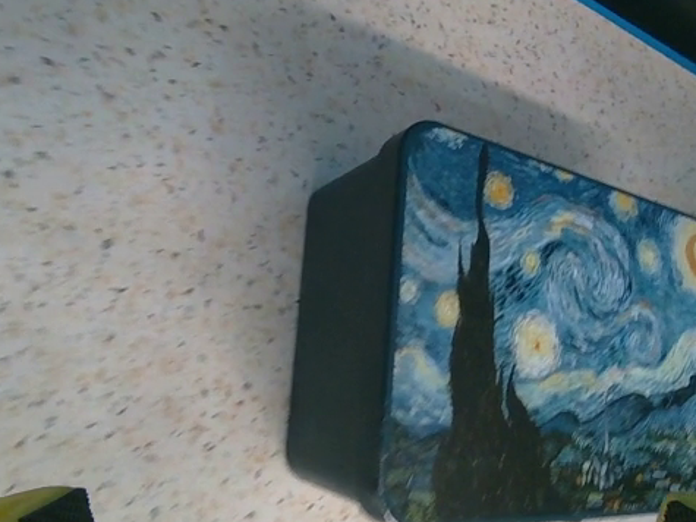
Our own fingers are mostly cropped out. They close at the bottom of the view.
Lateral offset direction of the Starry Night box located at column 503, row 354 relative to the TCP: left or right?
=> Right.
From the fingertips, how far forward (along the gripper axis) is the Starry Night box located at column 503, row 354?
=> Approx. 9.6 centimeters.
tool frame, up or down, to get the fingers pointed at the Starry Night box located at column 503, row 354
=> Down.
